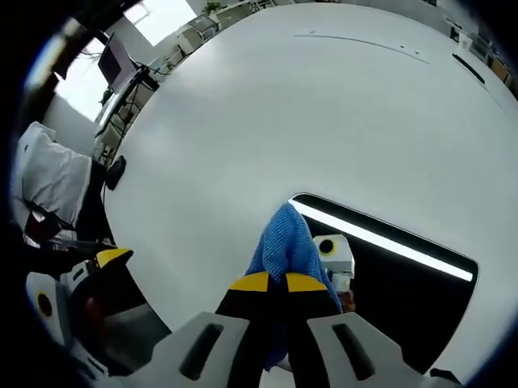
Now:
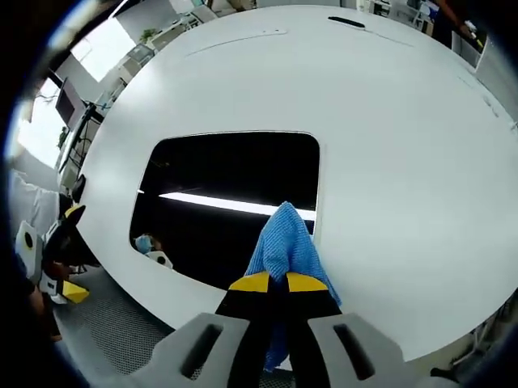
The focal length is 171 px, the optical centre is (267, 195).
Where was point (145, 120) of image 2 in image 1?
[257, 122]
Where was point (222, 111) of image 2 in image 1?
[409, 186]
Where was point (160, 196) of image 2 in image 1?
hidden
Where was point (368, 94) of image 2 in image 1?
[495, 205]
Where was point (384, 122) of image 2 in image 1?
out of view
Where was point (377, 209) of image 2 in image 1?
out of view
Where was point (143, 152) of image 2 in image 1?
[268, 189]
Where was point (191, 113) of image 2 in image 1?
[363, 161]
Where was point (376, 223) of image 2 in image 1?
out of view
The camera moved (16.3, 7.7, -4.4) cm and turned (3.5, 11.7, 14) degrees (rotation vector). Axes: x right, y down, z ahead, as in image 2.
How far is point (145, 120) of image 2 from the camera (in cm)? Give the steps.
In image 1: (257, 122)
Lens distortion: too large to triangulate
Depth ≈ 24.3 cm
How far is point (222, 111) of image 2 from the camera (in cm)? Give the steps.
In image 1: (409, 186)
Lens distortion: too large to triangulate
Depth ≈ 19.3 cm
